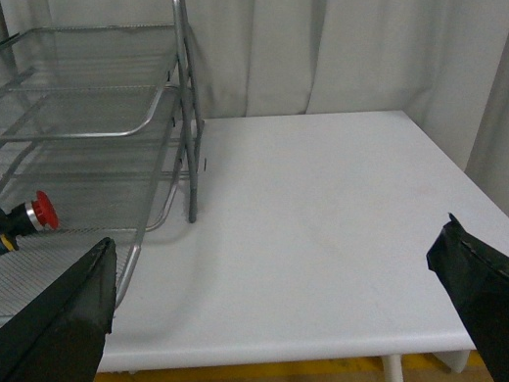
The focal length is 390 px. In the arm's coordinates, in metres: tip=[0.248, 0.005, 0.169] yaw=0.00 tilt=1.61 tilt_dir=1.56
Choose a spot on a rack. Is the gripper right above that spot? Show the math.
Rack: pixel (178, 60)
Going straight down, the gripper lands: below the image
Gap right in the image: about -0.072 m
Gap up in the image: about 0.411 m
Image right, in the arm's axes = (cos(yaw), sin(yaw)) = (cos(0.00), sin(0.00)) = (1.000, 0.000)
Image up, in the arm's axes = (-sin(yaw), cos(yaw)) = (0.000, 1.000)
Move = gap right * image right + gap up * image up = -0.072 * (1.000, 0.000) + 0.411 * (0.000, 1.000) = (-0.072, 0.411) m
New position = tip + move = (0.248, 0.005) + (-0.072, 0.411) = (0.176, 0.416) m
Length of the move = sqrt((-0.072)^2 + 0.411^2) = 0.417 m
Lined up (within 0.02 m)? 0.417 >= 0.02, so no
